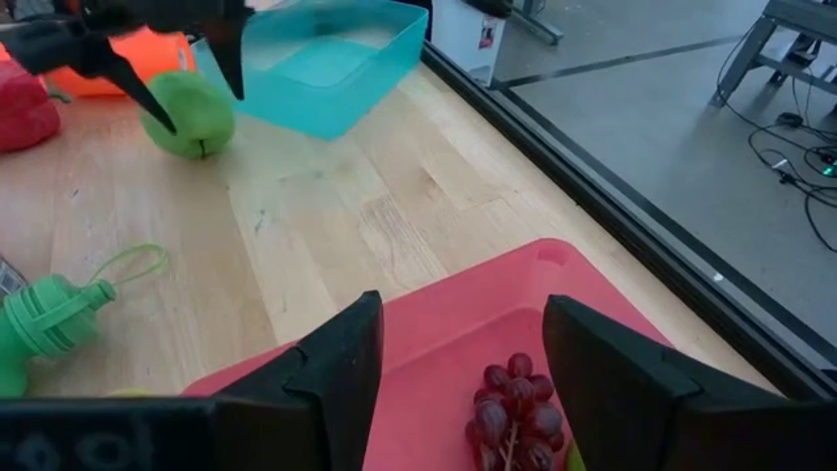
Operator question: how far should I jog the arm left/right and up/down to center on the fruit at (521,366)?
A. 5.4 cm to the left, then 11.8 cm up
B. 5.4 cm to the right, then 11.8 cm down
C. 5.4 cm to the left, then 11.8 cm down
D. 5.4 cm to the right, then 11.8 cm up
B. 5.4 cm to the right, then 11.8 cm down
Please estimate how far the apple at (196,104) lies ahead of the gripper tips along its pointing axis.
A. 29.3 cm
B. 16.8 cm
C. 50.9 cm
A. 29.3 cm
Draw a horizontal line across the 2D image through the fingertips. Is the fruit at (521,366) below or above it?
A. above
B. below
B. below
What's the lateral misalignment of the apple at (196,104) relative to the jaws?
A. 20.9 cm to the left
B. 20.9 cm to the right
A. 20.9 cm to the left
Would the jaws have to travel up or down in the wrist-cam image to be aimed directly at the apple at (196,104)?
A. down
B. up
B. up
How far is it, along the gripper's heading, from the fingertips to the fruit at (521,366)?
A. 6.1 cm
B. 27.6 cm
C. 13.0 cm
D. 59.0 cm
C. 13.0 cm
